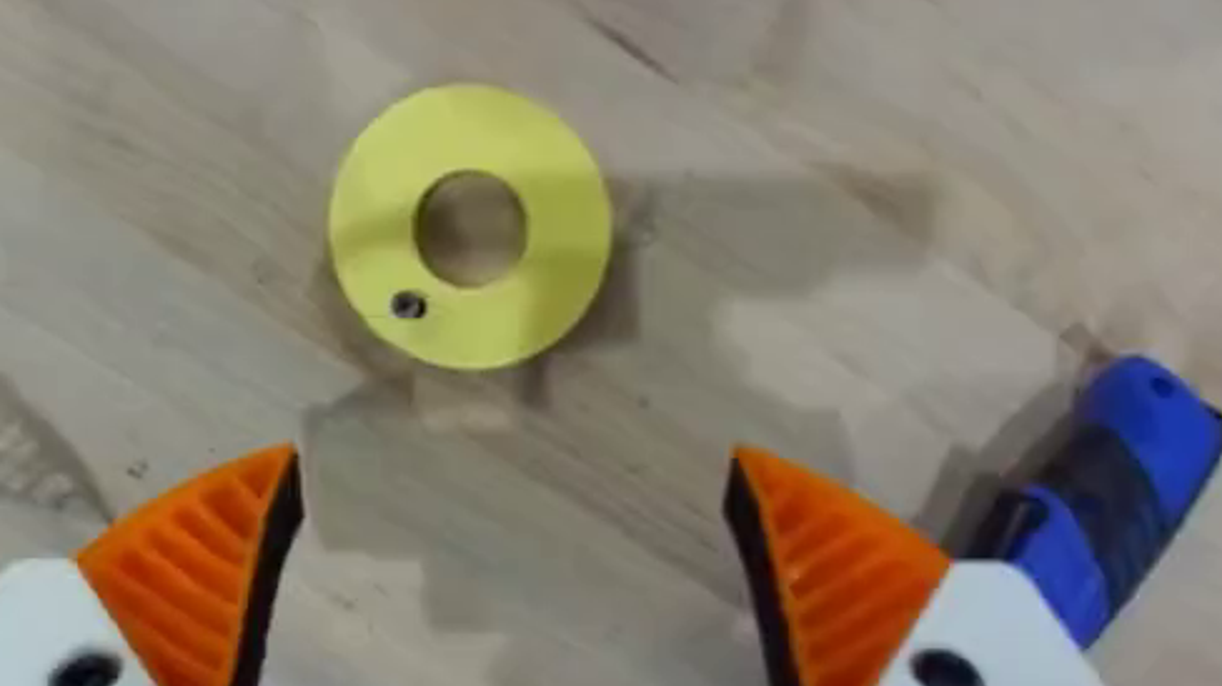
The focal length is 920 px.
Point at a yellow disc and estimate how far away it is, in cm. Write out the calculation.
Position in the image: (464, 126)
Opposite edges: (469, 86), (469, 369)
Apparent span = 369 - 86 = 283 px
Real span: about 8.7 cm
Distance = focal length * real span / apparent span = 920 * 8.7 / 283 = 28.3 cm
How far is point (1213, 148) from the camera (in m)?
0.30
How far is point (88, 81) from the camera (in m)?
0.29
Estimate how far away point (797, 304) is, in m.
0.31
